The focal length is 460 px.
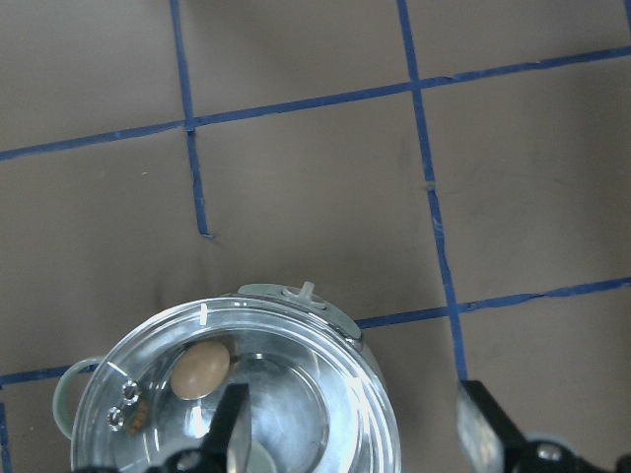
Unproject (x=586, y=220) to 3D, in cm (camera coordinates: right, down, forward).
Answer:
(26.9, -1.3, 46.3)

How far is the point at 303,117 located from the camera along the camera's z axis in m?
0.48

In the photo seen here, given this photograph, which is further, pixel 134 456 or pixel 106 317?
pixel 106 317

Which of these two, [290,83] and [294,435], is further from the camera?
[290,83]

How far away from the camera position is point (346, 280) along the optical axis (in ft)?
1.54

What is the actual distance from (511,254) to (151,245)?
0.37m

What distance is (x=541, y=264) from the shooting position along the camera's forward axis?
1.516 feet

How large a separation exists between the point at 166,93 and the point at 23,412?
0.37 metres

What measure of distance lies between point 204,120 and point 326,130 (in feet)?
0.43

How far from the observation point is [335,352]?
34.3 cm

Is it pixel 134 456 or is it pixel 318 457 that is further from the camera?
pixel 318 457

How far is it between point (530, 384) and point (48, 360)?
496 millimetres

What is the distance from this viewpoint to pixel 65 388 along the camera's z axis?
0.45m

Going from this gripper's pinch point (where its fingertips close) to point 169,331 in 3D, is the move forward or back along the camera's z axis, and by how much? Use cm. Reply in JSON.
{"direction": "forward", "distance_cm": 18.6}

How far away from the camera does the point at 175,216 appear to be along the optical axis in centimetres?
47.8

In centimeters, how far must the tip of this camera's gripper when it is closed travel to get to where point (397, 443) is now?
20.8

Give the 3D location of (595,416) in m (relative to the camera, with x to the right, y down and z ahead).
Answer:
(0.274, 0.183, 0.454)

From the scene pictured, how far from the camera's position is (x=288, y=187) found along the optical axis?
1.562 feet

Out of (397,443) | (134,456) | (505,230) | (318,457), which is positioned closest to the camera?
(397,443)

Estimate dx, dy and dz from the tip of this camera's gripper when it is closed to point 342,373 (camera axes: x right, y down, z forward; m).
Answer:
(0.005, 0.046, 0.185)

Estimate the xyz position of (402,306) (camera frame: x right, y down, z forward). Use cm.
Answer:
(8.3, 7.5, 46.5)

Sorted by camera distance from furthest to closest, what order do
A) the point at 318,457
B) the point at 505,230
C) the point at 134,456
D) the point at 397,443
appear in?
the point at 505,230
the point at 318,457
the point at 134,456
the point at 397,443

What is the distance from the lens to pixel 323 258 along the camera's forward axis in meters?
0.47

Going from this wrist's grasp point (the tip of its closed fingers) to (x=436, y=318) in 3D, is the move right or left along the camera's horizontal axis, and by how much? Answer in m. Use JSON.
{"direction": "right", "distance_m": 0.106}

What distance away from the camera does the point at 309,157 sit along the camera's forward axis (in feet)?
1.57

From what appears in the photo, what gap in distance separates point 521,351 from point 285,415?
243mm

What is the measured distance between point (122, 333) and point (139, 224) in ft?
0.38
